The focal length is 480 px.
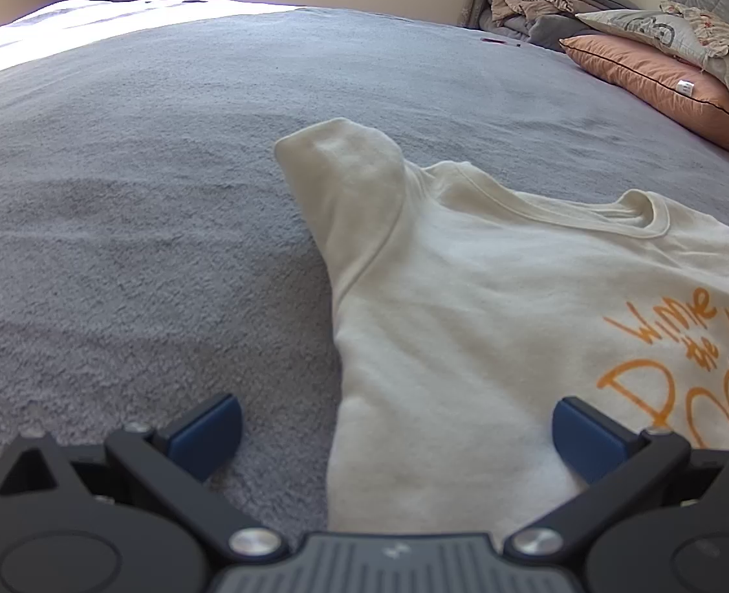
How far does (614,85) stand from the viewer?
0.929m

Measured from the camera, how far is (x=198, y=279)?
0.191 meters

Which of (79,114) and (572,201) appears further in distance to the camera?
(79,114)

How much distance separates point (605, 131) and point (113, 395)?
570 mm

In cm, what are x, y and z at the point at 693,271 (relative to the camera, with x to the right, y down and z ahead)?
(18.5, -1.3, 22.7)

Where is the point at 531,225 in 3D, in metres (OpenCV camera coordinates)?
(0.088, -0.037, 0.243)

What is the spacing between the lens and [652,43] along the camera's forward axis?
778 millimetres

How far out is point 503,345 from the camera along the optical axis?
0.165 meters

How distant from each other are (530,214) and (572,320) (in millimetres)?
92

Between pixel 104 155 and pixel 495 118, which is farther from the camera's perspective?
pixel 495 118

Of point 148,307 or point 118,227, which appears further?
point 118,227

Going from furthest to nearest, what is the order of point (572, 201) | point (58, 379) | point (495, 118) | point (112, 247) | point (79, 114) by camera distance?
point (495, 118), point (79, 114), point (572, 201), point (112, 247), point (58, 379)

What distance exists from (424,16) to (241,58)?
6.401ft

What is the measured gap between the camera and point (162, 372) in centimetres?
15.3

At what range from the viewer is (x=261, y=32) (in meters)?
0.757

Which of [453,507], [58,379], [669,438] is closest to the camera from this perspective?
[669,438]

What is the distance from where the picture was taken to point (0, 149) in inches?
10.93

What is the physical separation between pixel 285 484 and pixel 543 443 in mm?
76

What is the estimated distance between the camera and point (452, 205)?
258 millimetres

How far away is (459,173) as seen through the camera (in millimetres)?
274

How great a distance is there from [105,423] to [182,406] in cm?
2.6

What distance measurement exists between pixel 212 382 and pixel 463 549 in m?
0.115

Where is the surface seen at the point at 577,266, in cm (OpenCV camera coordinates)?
(9.6, -1.3, 20.3)
